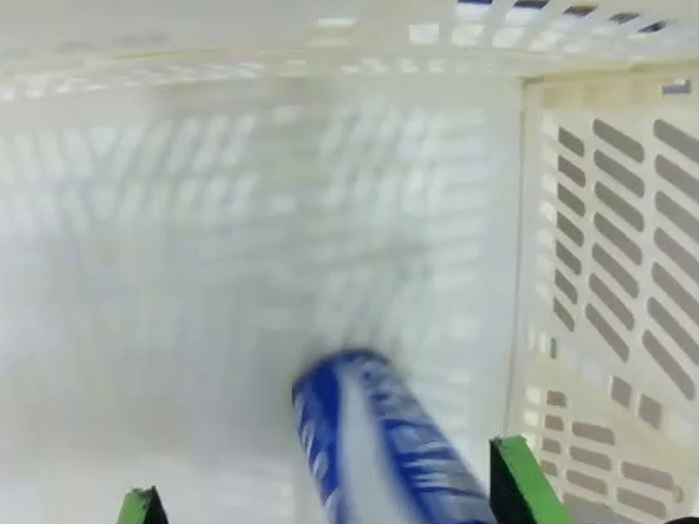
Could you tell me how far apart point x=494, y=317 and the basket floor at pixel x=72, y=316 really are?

~190 mm

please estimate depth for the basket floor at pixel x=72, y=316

~234 mm

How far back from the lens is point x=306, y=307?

~257 mm

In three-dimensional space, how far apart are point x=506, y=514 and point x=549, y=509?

~16 mm

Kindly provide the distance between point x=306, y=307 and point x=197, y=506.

~110 mm

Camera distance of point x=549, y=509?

~105 mm

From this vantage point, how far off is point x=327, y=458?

~215 mm

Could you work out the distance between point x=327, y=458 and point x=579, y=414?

~109 mm

